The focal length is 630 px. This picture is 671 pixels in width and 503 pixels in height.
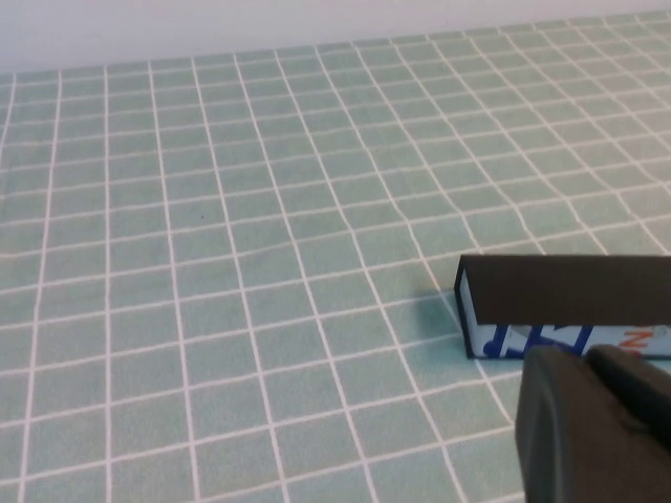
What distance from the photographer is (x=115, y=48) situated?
710mm

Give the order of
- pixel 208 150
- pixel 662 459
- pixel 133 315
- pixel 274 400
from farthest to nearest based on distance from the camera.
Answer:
pixel 208 150, pixel 133 315, pixel 274 400, pixel 662 459

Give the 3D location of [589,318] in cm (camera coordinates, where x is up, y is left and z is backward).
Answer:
(-3.3, -16.6, -41.2)

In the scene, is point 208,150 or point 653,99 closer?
point 208,150

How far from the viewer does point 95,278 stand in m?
0.479

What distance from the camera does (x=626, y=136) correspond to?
630 mm

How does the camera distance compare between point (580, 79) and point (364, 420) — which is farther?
point (580, 79)

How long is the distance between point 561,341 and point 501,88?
0.369 meters

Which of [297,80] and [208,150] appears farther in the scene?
[297,80]

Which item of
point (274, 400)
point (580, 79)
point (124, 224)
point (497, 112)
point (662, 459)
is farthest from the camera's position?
point (580, 79)

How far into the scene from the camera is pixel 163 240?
0.510 meters

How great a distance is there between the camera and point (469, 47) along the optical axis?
765 millimetres

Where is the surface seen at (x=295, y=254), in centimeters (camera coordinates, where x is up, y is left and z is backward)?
(1.0, 2.9, -50.1)

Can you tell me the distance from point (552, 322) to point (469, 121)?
0.301 metres

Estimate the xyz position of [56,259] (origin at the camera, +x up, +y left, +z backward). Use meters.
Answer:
(0.005, 0.212, -0.492)

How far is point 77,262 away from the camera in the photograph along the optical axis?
49.1 centimetres

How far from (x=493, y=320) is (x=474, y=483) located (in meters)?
0.102

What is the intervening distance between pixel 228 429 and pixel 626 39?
2.287 ft

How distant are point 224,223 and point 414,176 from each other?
17.8cm

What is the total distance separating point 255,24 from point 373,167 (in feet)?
0.868

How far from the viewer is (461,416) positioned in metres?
0.395

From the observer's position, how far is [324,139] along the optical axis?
2.025ft

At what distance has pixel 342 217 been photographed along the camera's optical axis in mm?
534
